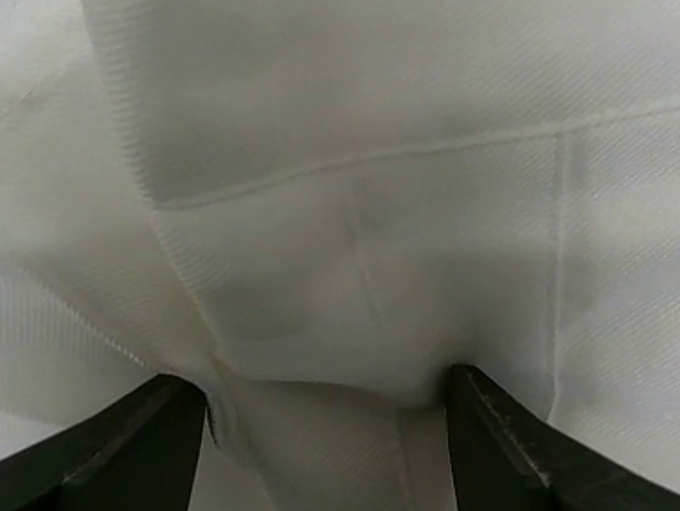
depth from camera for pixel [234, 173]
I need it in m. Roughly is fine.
roughly 0.13 m
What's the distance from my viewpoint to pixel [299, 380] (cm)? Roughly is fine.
roughly 14 cm
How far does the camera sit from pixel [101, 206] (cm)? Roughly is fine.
roughly 13 cm
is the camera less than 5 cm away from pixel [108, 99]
no
